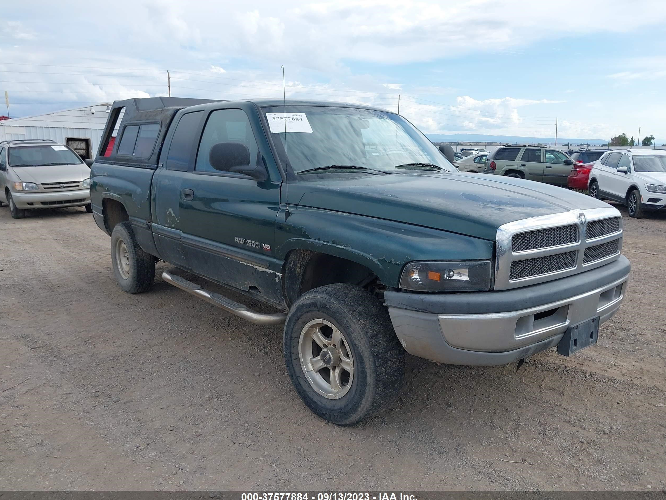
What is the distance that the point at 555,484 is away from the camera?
269cm

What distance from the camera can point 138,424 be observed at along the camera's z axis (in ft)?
10.7

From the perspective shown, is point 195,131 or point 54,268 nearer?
point 195,131

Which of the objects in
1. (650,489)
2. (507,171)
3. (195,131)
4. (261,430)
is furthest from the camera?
(507,171)

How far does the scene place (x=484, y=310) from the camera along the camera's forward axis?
265 cm

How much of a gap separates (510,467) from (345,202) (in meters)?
1.73

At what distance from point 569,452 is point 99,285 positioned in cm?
538

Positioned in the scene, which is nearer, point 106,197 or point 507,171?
point 106,197

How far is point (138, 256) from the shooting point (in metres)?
5.63

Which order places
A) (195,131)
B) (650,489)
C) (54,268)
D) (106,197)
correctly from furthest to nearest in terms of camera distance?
(54,268)
(106,197)
(195,131)
(650,489)

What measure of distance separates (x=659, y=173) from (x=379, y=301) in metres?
12.1

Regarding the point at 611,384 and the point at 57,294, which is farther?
the point at 57,294

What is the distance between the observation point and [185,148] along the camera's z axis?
4621mm

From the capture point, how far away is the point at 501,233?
8.78 feet

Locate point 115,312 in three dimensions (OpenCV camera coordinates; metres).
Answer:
(-2.20, 0.64, 5.36)

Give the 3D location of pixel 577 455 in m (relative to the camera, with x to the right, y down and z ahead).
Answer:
(1.35, 1.13, 2.92)

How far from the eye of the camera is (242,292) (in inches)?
163

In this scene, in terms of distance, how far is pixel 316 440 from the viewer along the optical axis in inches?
122

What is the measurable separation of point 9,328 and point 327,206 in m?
3.52

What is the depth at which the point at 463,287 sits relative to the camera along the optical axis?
271 centimetres

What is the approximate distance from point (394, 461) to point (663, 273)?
5.63 meters

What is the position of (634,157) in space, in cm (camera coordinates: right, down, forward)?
(756, -231, 1325)

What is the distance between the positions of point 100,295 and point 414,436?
4242mm
